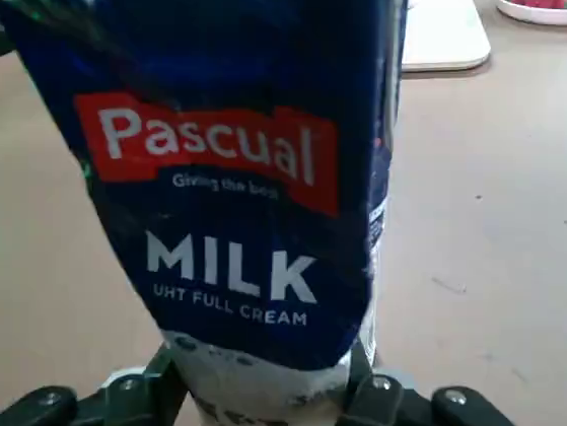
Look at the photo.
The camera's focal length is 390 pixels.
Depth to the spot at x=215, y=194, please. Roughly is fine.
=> 8 cm
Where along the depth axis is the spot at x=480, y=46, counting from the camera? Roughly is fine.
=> 44 cm
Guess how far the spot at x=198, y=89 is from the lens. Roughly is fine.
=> 6 cm
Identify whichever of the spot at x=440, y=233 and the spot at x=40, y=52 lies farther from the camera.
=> the spot at x=440, y=233
